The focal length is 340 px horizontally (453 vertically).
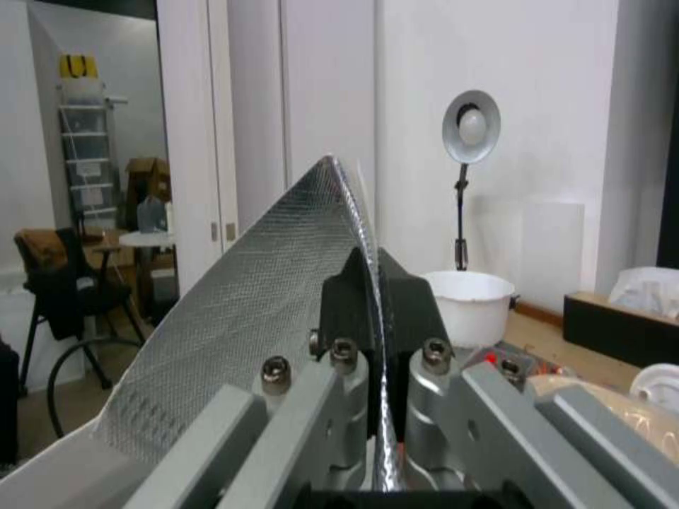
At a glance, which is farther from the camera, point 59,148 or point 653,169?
point 59,148

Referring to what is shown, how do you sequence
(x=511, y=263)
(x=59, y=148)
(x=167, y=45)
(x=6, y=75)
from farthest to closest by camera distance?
1. (x=59, y=148)
2. (x=6, y=75)
3. (x=167, y=45)
4. (x=511, y=263)

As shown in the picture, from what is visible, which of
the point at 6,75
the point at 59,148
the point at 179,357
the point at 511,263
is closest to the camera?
the point at 179,357

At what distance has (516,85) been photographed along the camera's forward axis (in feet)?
3.124

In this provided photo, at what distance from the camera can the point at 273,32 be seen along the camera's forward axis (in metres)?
1.203

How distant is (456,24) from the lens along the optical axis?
1.110 meters

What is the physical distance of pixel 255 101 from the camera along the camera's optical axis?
1194 millimetres

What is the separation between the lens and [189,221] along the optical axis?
1170mm

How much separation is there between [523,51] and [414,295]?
1.033 m

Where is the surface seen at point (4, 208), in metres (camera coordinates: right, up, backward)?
(-2.379, 0.277, -2.383)

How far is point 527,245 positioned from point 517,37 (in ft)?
1.419

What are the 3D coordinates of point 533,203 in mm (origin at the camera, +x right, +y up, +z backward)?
(500, 111, -899)

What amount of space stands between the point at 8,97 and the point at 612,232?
11.215ft

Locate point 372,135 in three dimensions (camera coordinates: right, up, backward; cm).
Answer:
(12.6, 40.2, -147.3)

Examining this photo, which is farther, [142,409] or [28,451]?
[28,451]

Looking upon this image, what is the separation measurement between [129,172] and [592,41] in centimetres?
410.1

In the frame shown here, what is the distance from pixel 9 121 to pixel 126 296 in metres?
1.249

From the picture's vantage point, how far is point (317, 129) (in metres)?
1.327

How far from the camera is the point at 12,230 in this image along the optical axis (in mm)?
2413

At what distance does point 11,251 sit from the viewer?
2.416 meters

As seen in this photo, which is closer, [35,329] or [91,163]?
[35,329]

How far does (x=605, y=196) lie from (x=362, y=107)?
0.906m

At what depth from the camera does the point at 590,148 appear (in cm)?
80.1
